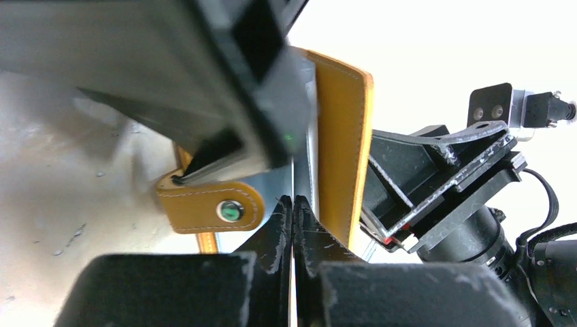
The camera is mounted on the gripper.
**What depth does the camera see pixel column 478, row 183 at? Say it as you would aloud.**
Eighteen centimetres.

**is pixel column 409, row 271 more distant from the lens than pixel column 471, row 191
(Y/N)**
N.

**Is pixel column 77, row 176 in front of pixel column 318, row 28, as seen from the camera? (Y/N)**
Y.

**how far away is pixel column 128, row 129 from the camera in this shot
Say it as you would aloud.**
Ten centimetres.

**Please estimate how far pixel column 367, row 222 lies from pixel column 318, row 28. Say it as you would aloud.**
Fourteen centimetres.

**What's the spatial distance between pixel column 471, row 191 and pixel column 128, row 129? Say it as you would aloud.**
Eighteen centimetres.

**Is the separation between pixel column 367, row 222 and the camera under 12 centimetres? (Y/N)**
N.

